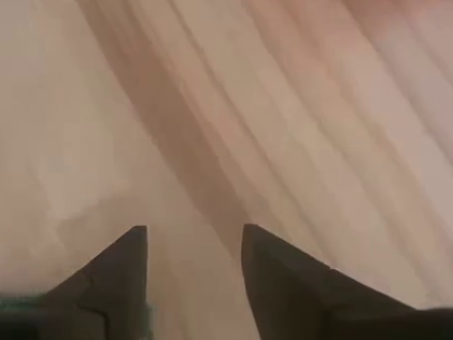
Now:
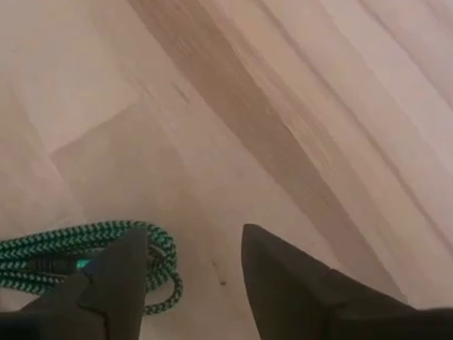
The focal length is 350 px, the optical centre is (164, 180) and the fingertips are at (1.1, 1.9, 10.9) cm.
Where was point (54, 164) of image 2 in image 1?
[58, 236]
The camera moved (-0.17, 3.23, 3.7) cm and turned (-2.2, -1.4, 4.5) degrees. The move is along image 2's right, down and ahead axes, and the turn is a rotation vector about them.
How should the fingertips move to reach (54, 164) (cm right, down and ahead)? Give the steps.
Match in image 1: (58, 236)
Lens distortion: small
With the camera's turn undone = (58, 236) rotated by (2.2, 1.4, -4.5) degrees = (72, 230)
Shift in y = 230 - 164 = 66 px
Pixels from centre = 230 - 180 = 50 px
Depth = (focal length · move down - pixels from centre · move ahead) / shift = (350 · 3.23 - 50 · 3.7) / 66 = (1130.5 - 185) / 66 = 945.5 / 66 = 14.3 cm
Right of the camera = (x - centre x) · depth / focal length = (54 - 164) · 14.3 / 350 = -4.5 cm
Down from the camera = (y - centre y) · depth / focal length = (164 - 180) · 14.3 / 350 = -0.7 cm
From the fingertips = (right, down, depth) - fingertips = (-4.5, -0.7, 14.3) - (1.1, 1.9, 10.9) = (-5.6, -2.6, 3.4) cm
If I closed now, would that point be between the fingertips? no
